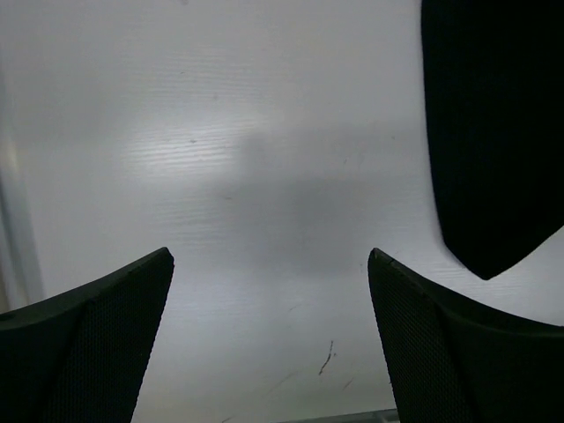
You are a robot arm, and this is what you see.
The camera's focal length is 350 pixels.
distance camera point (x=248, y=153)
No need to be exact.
317 millimeters.
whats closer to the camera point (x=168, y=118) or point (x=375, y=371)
Point (x=168, y=118).
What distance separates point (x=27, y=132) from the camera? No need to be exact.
299 millimeters.
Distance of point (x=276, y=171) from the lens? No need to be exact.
322 millimeters.
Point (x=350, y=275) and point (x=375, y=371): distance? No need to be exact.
112 millimeters.
